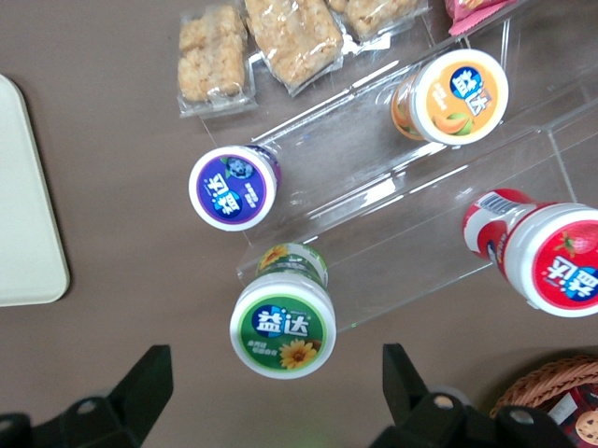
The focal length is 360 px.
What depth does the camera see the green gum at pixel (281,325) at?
182 millimetres
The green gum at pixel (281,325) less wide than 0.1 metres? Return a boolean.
True
